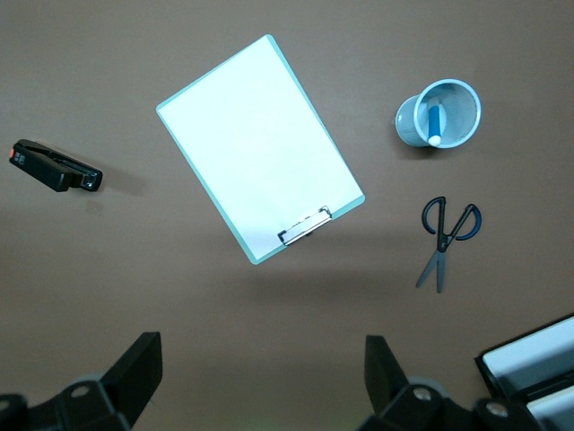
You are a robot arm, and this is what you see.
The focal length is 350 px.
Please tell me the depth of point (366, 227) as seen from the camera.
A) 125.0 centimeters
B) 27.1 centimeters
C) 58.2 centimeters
C
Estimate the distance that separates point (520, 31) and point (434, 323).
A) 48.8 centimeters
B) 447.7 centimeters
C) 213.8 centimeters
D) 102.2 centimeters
A
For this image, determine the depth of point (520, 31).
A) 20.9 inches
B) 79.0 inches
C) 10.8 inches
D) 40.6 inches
A
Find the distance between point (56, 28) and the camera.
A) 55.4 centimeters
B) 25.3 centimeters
A
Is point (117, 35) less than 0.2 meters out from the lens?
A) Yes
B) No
B
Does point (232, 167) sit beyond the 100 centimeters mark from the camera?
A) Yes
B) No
B
